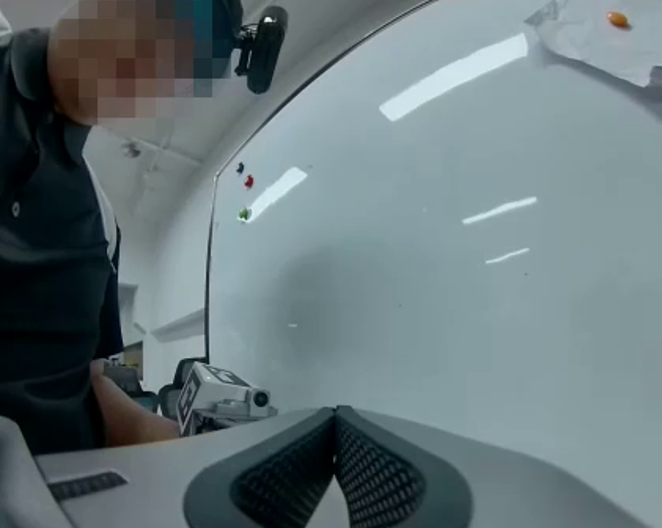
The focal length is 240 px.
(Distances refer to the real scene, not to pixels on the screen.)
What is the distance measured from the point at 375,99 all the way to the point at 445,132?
147mm

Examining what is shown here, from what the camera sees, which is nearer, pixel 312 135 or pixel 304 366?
pixel 304 366

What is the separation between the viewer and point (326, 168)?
376 millimetres

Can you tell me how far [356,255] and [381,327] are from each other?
98 mm

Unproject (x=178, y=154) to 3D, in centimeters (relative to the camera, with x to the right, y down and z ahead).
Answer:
(-144.7, -107.4, 201.9)

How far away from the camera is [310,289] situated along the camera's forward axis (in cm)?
34.7

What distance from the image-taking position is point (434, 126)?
264mm

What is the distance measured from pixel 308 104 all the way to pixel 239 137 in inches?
62.34

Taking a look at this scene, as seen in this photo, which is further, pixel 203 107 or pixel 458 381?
pixel 203 107

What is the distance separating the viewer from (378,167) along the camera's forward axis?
0.31m

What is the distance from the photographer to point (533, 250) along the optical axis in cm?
17.6

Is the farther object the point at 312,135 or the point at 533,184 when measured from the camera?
the point at 312,135

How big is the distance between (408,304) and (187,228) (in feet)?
7.69

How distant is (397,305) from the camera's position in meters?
0.26

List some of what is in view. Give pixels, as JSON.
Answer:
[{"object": "crumpled paper", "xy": [620, 21]}]

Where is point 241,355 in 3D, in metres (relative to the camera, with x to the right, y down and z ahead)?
(-0.184, 0.182, 0.444)

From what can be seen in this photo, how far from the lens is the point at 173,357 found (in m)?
2.10

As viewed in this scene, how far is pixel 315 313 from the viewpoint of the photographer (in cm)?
33.3
